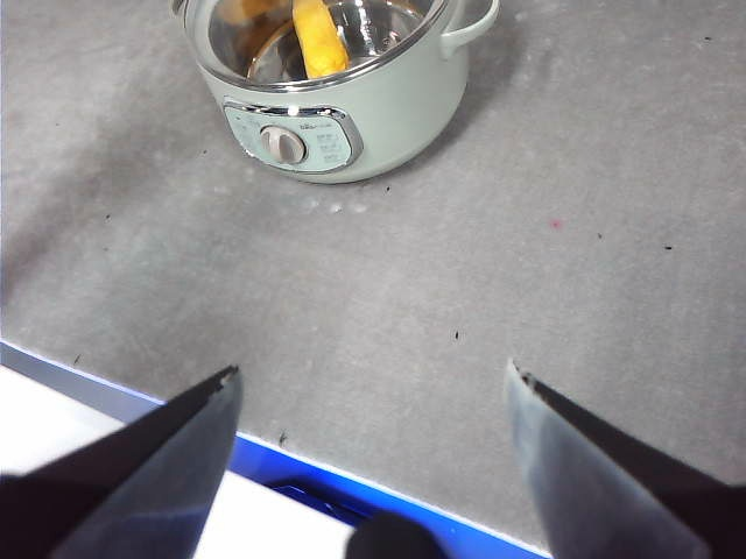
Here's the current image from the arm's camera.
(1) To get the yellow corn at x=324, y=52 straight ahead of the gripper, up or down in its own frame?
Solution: up
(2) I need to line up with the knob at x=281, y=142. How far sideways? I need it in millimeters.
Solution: left 82 millimeters
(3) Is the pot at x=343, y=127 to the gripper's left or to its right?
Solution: left
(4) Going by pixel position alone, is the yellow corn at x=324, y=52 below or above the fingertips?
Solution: above
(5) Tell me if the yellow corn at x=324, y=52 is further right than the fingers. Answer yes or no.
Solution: no
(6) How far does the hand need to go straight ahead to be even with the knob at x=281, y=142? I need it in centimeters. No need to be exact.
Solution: 33 centimeters
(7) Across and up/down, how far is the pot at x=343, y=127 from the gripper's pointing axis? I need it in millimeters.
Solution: left 30 millimeters, up 32 millimeters
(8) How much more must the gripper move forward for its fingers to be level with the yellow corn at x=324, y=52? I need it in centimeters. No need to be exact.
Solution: 41 centimeters
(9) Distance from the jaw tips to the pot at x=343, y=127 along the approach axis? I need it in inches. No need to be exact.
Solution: 13 inches
